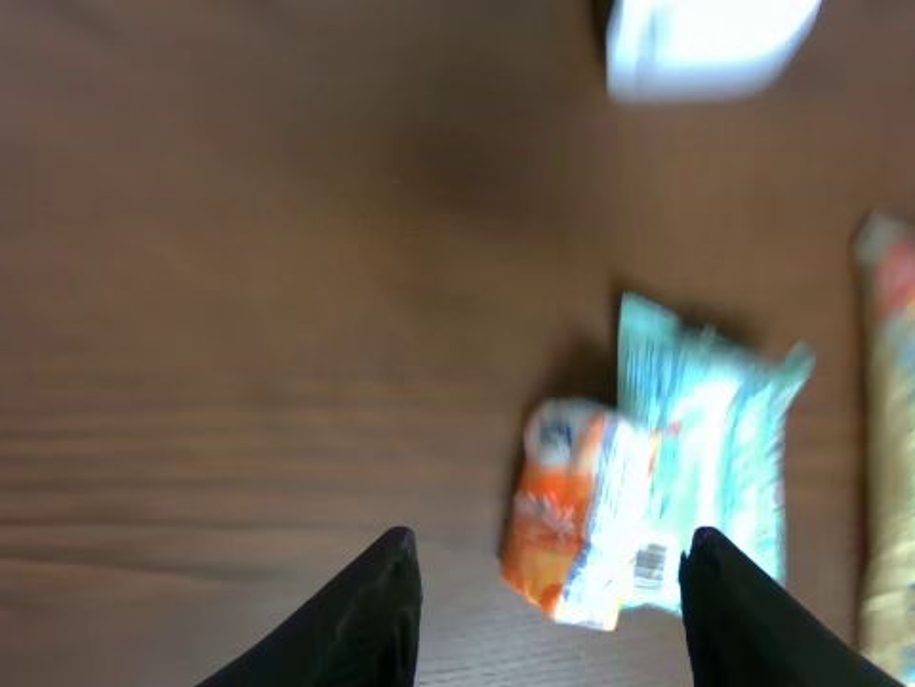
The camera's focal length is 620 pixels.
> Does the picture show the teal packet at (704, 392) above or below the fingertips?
above
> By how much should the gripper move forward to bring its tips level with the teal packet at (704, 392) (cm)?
about 13.2 cm
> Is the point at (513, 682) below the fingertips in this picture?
yes
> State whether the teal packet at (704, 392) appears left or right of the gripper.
right
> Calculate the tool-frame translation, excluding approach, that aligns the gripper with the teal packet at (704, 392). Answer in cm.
right: 6.1 cm / down: 4.7 cm
